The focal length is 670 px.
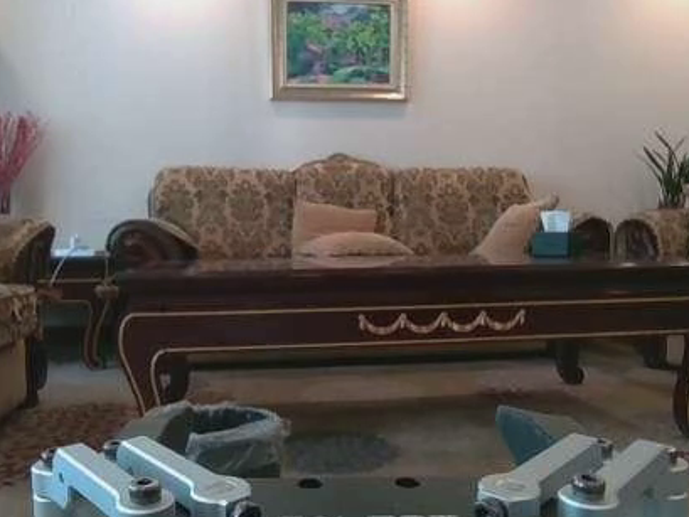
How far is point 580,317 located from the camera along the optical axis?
186.1 cm

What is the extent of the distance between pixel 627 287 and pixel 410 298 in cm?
61.9

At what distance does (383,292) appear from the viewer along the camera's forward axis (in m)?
1.76

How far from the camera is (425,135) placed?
4.01m

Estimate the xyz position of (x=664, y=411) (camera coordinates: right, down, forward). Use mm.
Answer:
(1059, 510, 2237)

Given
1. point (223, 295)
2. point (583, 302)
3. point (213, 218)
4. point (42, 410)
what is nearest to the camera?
point (223, 295)

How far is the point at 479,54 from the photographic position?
159.50 inches

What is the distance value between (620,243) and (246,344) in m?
2.12

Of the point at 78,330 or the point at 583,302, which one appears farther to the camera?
the point at 78,330

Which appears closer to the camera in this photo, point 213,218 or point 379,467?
point 379,467

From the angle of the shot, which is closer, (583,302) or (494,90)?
(583,302)

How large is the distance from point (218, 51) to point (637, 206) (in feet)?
8.89

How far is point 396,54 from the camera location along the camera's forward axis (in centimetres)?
396.7

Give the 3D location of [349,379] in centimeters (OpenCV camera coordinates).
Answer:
(1.8, 50.4, 274.9)

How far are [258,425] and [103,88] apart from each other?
10.113ft

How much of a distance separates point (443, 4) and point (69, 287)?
2694mm

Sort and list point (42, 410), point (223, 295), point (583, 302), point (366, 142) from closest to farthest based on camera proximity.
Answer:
point (223, 295) < point (583, 302) < point (42, 410) < point (366, 142)

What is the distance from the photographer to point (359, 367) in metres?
2.99

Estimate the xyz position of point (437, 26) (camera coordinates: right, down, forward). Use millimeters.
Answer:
(549, -1387, 4005)

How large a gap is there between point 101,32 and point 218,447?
10.673ft

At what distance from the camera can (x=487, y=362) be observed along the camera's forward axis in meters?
3.07

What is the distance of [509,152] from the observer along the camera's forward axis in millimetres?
4097

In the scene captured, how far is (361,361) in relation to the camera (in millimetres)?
3055
